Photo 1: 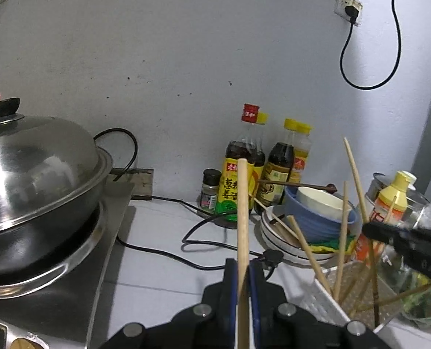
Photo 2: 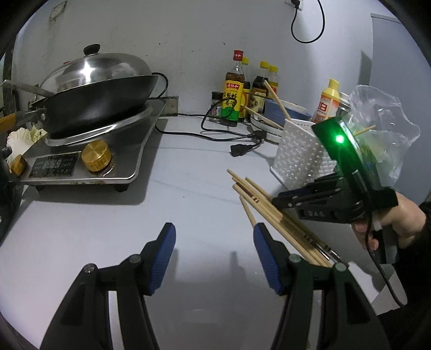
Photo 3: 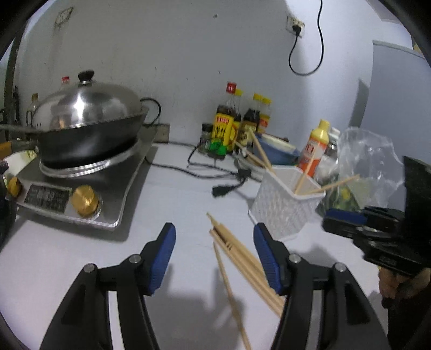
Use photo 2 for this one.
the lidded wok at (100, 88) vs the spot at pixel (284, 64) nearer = lidded wok at (100, 88)
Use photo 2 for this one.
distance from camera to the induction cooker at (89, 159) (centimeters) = 15.4
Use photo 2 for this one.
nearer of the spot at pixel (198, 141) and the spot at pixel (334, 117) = spot at pixel (334, 117)
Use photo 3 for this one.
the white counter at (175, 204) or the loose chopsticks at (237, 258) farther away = white counter
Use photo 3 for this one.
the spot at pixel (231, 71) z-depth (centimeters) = 50.4
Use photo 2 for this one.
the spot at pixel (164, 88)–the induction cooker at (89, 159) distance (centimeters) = 47.8
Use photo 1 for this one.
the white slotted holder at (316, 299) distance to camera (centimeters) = 19.6
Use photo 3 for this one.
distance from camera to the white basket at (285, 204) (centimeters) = 24.9
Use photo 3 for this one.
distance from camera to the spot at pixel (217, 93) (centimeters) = 54.6
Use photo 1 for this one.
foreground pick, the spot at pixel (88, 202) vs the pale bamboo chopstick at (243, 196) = pale bamboo chopstick at (243, 196)
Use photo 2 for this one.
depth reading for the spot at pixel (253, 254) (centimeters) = 18.3
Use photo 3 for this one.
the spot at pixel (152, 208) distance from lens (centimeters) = 31.4
